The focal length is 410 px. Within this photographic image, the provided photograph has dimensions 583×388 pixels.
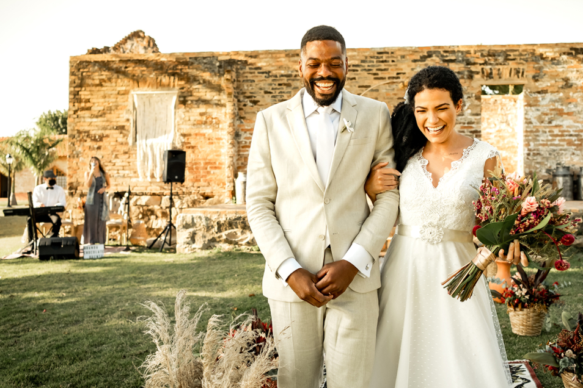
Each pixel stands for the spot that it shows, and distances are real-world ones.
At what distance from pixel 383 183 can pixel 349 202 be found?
19cm

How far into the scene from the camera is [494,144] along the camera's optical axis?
12.4m

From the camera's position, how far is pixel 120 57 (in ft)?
32.6

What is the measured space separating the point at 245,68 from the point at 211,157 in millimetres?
2307

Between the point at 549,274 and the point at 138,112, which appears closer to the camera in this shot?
the point at 549,274

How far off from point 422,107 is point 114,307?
4014 mm

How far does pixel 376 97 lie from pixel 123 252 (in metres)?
6.52

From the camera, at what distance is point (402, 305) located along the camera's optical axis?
209 centimetres

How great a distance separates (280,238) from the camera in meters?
1.85

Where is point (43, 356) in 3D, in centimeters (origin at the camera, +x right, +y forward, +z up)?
(-202, 331, -132)

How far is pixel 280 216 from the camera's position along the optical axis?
1.94m

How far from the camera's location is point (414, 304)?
6.82 feet

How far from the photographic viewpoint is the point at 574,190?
29.8 ft

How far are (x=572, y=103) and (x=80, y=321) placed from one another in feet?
34.1

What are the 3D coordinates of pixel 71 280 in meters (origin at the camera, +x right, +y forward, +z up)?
(-3.16, 5.85, -1.25)

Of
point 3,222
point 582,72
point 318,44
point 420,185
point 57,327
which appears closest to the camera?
point 318,44

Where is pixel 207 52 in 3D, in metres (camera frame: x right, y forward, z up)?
(-2.04, 9.82, 3.43)

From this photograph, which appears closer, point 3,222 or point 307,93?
point 307,93

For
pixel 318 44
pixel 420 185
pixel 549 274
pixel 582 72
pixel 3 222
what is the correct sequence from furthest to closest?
pixel 3 222 > pixel 582 72 > pixel 549 274 > pixel 420 185 > pixel 318 44

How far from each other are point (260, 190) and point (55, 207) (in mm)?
8090

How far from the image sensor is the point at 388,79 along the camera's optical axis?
9.43m

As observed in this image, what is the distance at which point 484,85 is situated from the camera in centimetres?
937

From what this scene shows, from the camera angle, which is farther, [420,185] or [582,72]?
[582,72]
